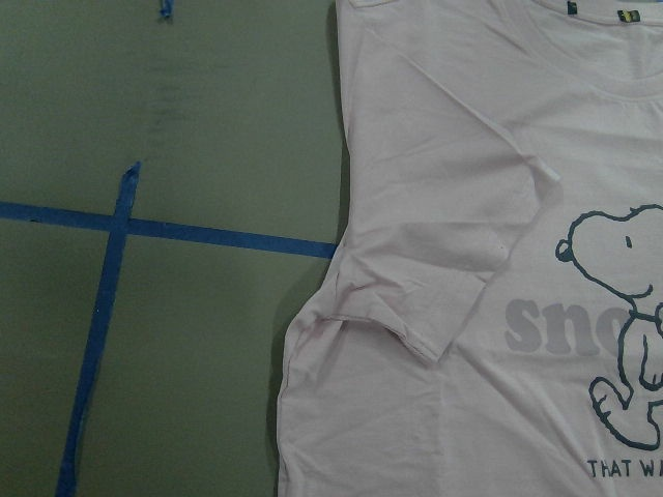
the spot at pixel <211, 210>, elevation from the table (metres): 0.000
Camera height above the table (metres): 0.295
